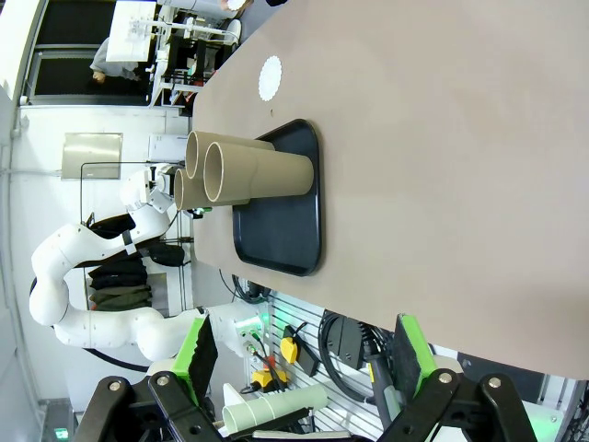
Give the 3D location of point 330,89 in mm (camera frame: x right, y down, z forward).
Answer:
(55, -217, 482)

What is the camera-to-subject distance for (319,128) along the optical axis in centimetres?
51.2

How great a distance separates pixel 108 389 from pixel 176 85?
318.3cm

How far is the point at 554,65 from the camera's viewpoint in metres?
0.208

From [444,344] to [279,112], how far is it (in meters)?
0.493

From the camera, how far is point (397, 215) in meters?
0.391

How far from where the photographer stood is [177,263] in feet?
12.992

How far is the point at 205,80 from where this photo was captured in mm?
2882

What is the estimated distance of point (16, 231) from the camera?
120.41 inches

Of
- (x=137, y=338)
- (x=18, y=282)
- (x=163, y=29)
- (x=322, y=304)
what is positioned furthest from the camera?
(x=18, y=282)

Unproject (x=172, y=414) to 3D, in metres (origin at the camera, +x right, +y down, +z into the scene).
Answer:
(-0.036, 0.055, 0.083)

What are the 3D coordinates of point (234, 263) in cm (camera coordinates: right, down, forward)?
(-15.6, 8.7, 83.2)

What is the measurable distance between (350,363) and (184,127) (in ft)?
13.413

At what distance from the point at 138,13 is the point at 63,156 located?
198.9 centimetres

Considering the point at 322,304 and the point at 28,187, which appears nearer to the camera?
the point at 322,304

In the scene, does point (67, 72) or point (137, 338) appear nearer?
point (137, 338)

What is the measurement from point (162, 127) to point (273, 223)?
153.46 inches

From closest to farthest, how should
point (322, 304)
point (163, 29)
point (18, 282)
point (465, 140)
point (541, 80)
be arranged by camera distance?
point (541, 80) < point (465, 140) < point (322, 304) < point (163, 29) < point (18, 282)

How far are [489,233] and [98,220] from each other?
13.941 ft

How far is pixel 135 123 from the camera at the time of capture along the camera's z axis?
374.3 cm

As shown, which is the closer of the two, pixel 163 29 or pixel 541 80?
pixel 541 80

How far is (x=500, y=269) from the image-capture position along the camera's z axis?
279 millimetres

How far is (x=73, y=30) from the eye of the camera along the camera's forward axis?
3.026m
